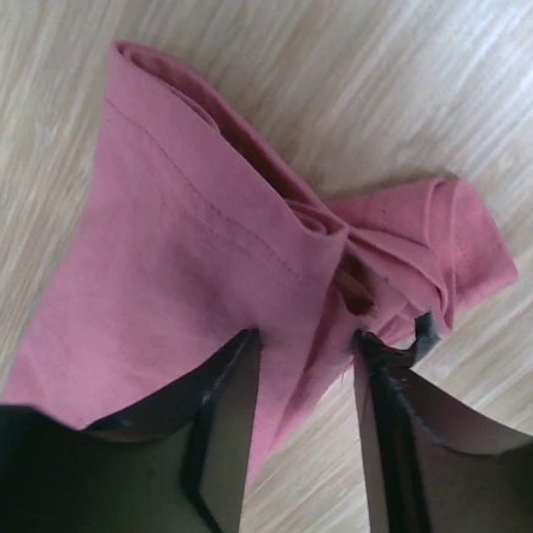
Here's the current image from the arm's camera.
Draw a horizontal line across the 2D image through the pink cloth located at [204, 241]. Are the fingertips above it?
no
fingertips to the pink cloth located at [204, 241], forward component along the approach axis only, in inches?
0.5 in
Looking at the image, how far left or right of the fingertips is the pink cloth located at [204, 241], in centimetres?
2.8 cm left
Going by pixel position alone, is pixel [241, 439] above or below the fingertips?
below
